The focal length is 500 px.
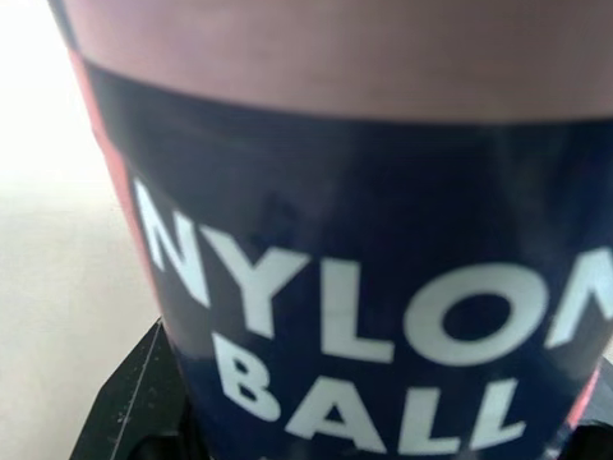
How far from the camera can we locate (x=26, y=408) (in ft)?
0.34

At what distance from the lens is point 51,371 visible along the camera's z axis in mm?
111

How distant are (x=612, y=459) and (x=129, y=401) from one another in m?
0.06

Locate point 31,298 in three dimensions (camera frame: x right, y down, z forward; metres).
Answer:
(-0.070, 0.017, 0.128)

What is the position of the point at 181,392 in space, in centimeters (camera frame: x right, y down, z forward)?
(-1.6, 2.1, 6.4)

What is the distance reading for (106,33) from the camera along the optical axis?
0.04 m

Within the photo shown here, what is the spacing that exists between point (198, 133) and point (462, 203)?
0.02 metres

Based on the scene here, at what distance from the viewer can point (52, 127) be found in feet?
0.63

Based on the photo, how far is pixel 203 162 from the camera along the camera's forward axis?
4.4 centimetres

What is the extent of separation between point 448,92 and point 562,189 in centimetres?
1.3

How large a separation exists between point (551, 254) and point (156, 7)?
3.9cm

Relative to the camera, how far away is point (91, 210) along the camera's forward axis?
0.506 ft

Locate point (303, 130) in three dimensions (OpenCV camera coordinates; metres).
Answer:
(0.000, -0.008, 0.039)

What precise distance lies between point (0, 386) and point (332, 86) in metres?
0.11

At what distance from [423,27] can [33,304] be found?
12.4 cm

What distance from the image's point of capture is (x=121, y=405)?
0.06 m

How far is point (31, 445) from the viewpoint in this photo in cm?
9.8

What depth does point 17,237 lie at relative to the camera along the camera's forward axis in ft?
0.48
